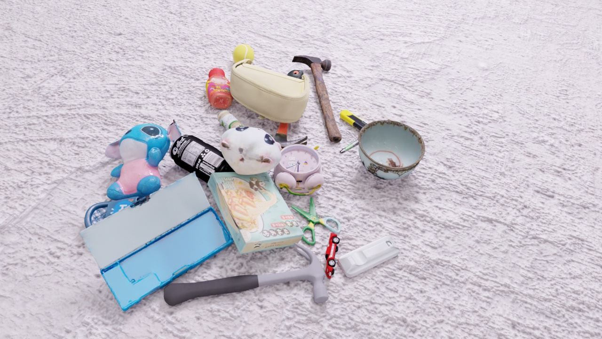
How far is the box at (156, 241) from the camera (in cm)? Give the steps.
Edge pixels: (100, 273), (214, 209)
Real size across the line of sight ~ 25.7 cm
Size in pixels = sqrt((214 - 100)**2 + (273 - 209)**2) = 131 px
Focal length ~ 430 px
Distance = focal length * real size / size in pixels = 430 * 25.7 / 131 = 84.4 cm
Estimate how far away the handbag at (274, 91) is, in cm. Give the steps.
Edge pixels: (229, 81), (308, 100)
Real size across the line of sight ~ 21.6 cm
Size in pixels = sqrt((308 - 229)**2 + (100 - 81)**2) = 81 px
Distance = focal length * real size / size in pixels = 430 * 21.6 / 81 = 114.7 cm
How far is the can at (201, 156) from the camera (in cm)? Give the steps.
Edge pixels: (178, 137), (233, 171)
Real size across the line of sight ~ 15.1 cm
Size in pixels = sqrt((233 - 178)**2 + (171 - 137)**2) = 65 px
Distance = focal length * real size / size in pixels = 430 * 15.1 / 65 = 99.9 cm
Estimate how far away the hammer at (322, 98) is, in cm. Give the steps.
Edge pixels: (299, 55), (339, 141)
Real size across the line of sight ~ 26.7 cm
Size in pixels = sqrt((339 - 299)**2 + (141 - 55)**2) = 95 px
Distance = focal length * real size / size in pixels = 430 * 26.7 / 95 = 120.9 cm
